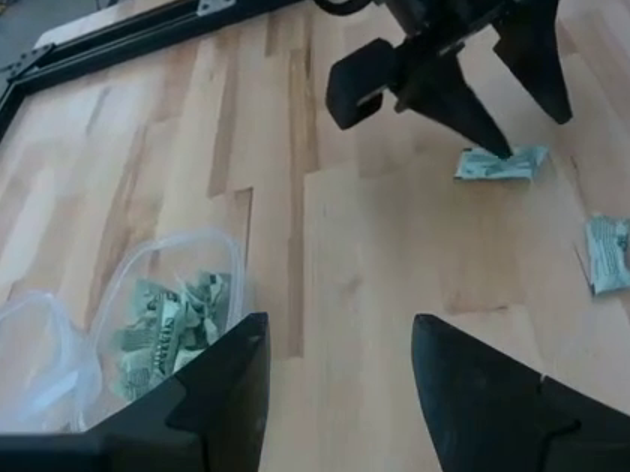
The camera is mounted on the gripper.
For my depth test, please say which of the surface at (89, 330) and the surface at (92, 29) is the farther object. Use a full sentence.
=> Of the pair the surface at (89, 330) and the surface at (92, 29), the one farther out is the surface at (92, 29).
Along the viewing direction, how far away is the surface at (359, 200)? Use a full sentence.
=> The range from the camera to the surface at (359, 200) is 357 mm.
Estimate the camera's range to the surface at (162, 357). Use a full sentence.
=> Along the camera's viewing axis, the surface at (162, 357) is 288 mm out.
Depth estimate for the surface at (194, 243), please. Use a full sentence.
=> From the viewpoint of this photo, the surface at (194, 243) is 382 mm away.
The surface at (231, 288) — depth? Use a full sentence.
=> The surface at (231, 288) appears at a camera distance of 340 mm.
In this image, is the surface at (392, 84) over 600 mm away from the camera?
=> no
What distance is there between the surface at (392, 84) and the surface at (231, 288)? Use a full sentence.
=> A straight line from the surface at (392, 84) to the surface at (231, 288) would be 171 mm long.
